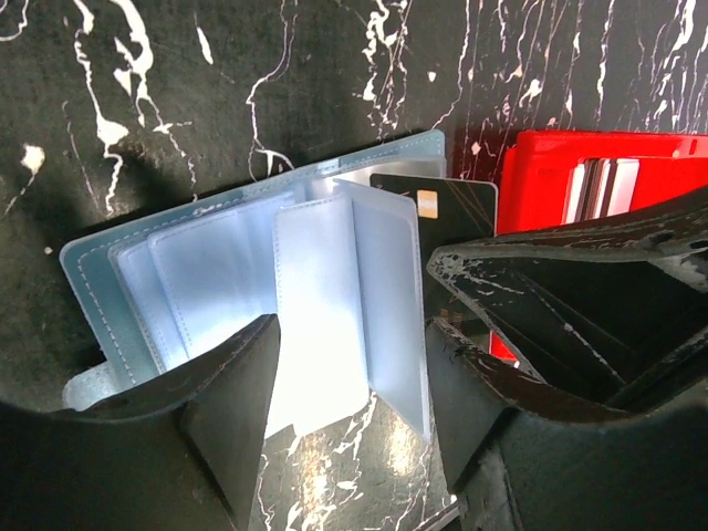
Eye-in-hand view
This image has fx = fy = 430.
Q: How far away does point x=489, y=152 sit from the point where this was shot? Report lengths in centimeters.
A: About 23.2 cm.
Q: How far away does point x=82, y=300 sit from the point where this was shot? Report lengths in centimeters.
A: About 13.0 cm.
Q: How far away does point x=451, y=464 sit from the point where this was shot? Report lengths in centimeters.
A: About 11.0 cm.
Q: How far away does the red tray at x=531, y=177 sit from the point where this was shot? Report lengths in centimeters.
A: About 20.5 cm.
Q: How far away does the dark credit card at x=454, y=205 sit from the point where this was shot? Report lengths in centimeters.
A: About 16.2 cm.
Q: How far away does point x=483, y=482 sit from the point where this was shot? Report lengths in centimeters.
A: About 8.4 cm.
